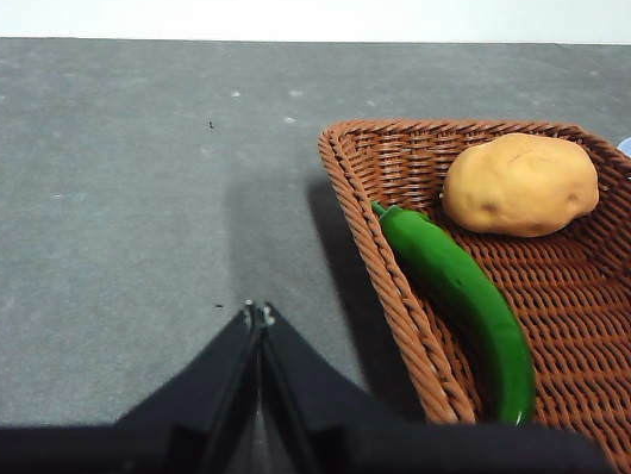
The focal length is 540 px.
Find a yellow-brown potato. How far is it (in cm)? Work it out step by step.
Location: (518, 184)
Opposite edges: (516, 234), (526, 135)
Size in the image = √((526 − 516)² + (234 − 135)²) = 100 px
True size ≈ 6.3 cm
Depth = focal length × true size / size in the image = 540 × 6.3 / 100 = 34.0 cm
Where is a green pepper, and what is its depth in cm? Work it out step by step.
Location: (466, 297)
Opposite edges: (410, 211), (532, 416)
Size in the image = √((532 − 410)² + (416 − 211)²) = 239 px
True size ≈ 12.5 cm
Depth = focal length × true size / size in the image = 540 × 12.5 / 239 = 28.2 cm
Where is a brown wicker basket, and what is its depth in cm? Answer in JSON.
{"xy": [563, 281], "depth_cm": 31.4}
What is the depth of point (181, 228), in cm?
36.2
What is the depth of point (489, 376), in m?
0.242
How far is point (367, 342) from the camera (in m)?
0.283
